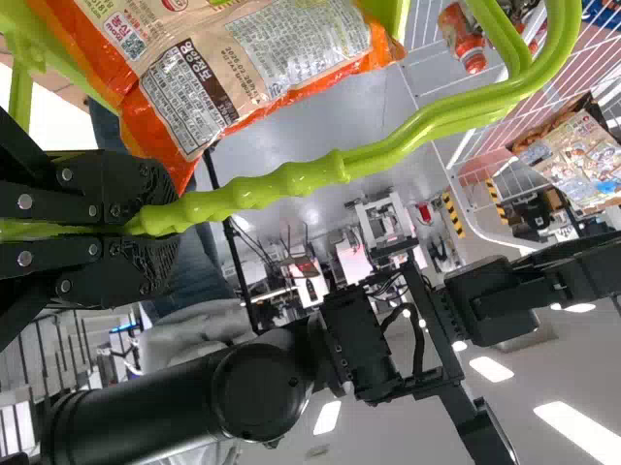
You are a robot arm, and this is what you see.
How far does the camera sit from the point at (212, 60)? In inches, please. Leave out the unit.
7.7
From the camera's point of view, how much farther is the point at (226, 377) than the point at (345, 15)? In inches, please. Leave out the unit.
2.8
Is the distance from the camera to the point at (60, 15) smaller than the distance from the camera to the point at (106, 418)? Answer yes or no.
Yes
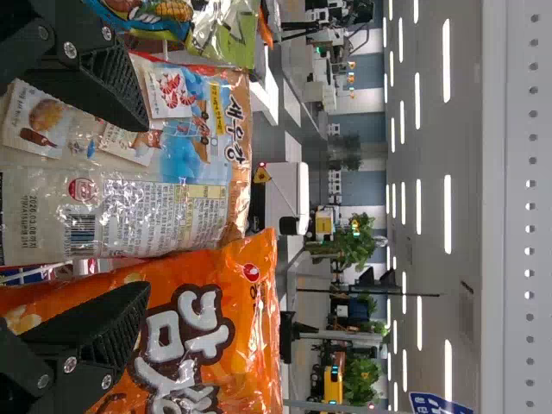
How far does the camera sit from the beige bag @ (164, 199)? In inches, please. Leave out the unit.
9.9
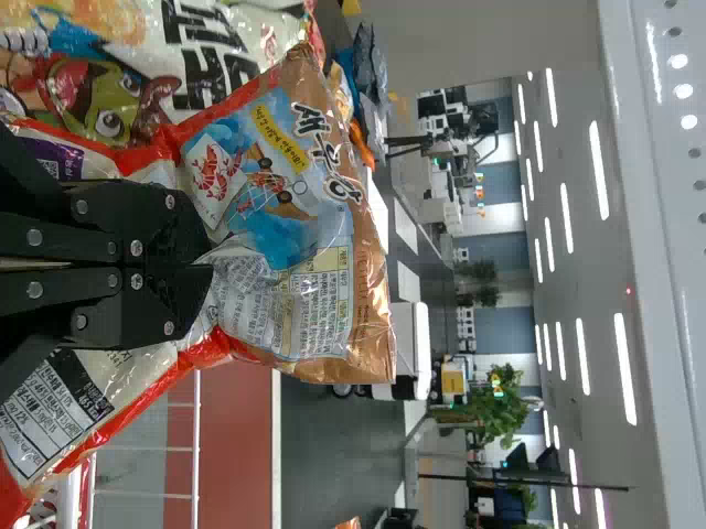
How far does the camera sit from the point at (149, 64)? In inches, please. Leave out the unit.
8.4
